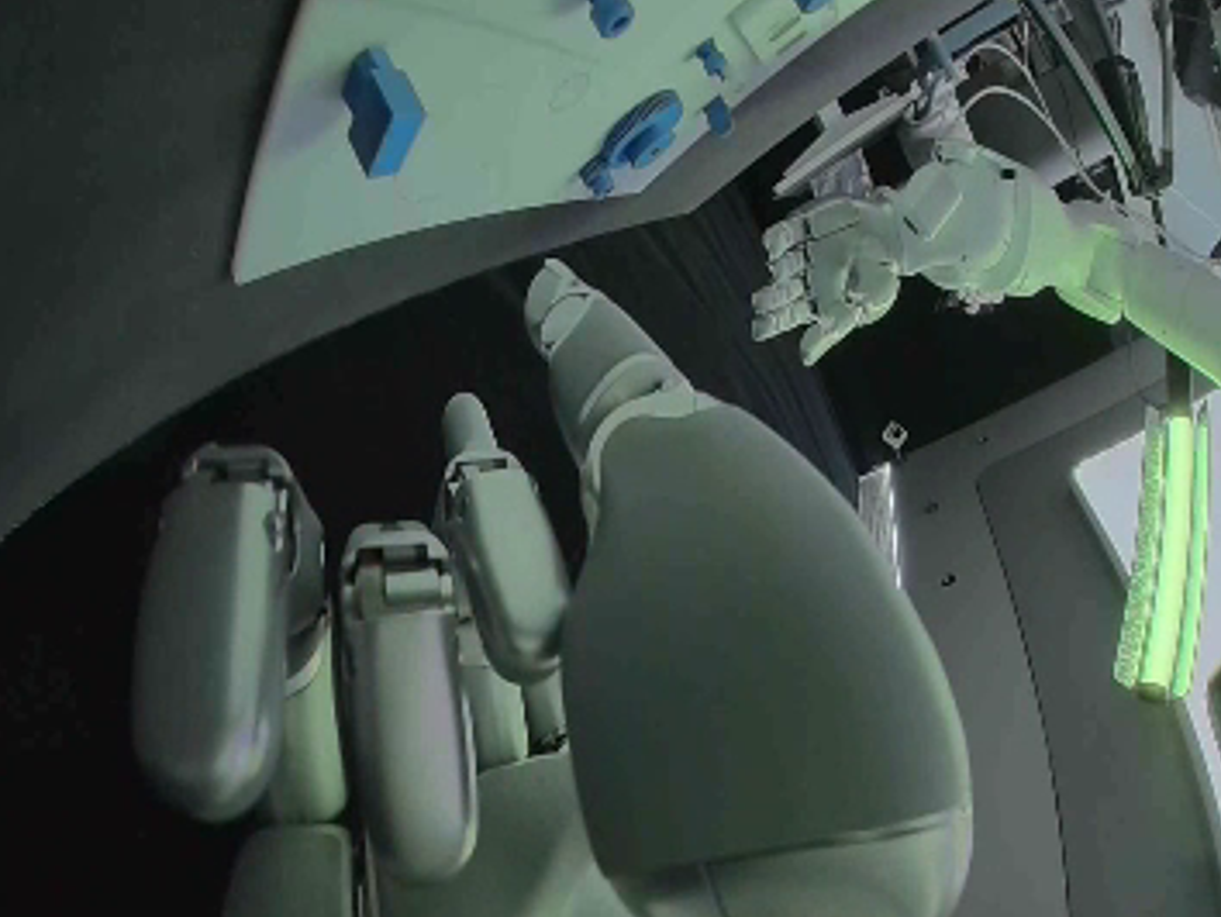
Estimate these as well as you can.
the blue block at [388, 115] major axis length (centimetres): 3.1
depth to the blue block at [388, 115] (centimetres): 10.2
